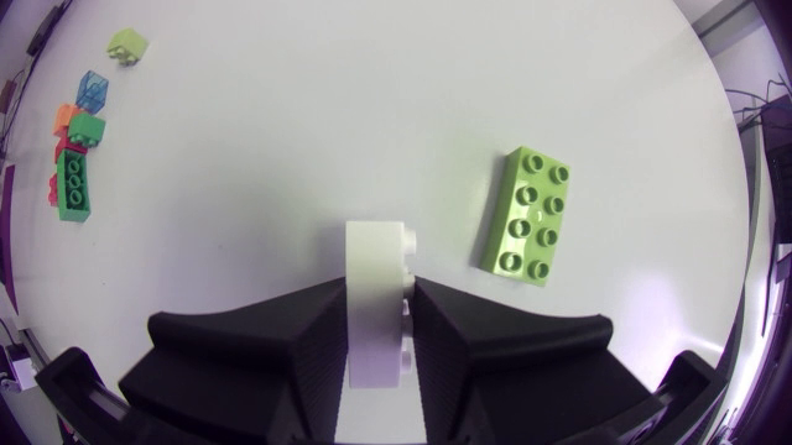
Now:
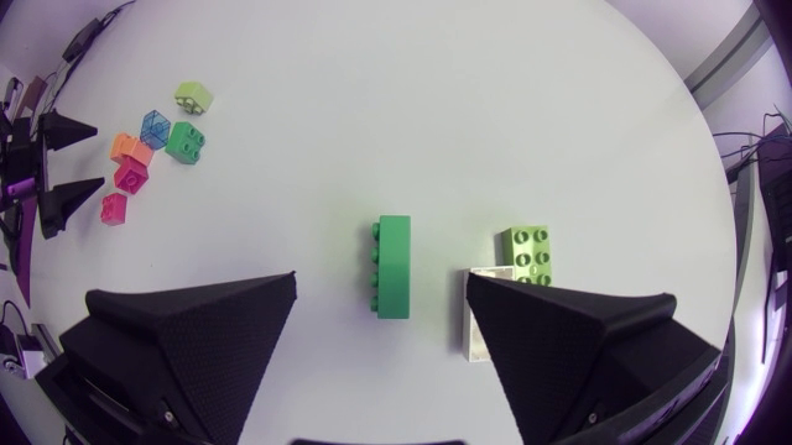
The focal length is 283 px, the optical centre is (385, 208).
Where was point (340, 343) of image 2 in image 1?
hidden
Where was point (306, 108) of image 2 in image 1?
[244, 27]
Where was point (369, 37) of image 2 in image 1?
out of view
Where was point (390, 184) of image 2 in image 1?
[346, 101]
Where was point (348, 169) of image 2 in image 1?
[291, 88]
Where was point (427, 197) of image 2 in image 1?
[398, 113]
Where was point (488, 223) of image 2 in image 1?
[487, 148]
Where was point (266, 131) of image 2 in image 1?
[198, 62]
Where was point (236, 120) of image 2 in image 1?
[169, 59]
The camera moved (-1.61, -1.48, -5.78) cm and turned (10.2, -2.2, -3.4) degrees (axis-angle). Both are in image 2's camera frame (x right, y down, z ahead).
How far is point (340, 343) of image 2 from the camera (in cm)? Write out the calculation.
Match in image 1: hidden, so can't triangulate
Estimated depth ≈ 18.2 cm
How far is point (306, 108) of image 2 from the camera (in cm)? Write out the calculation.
Match in image 1: (244, 27)
Lens distortion: too large to triangulate
Estimated depth ≈ 23.2 cm
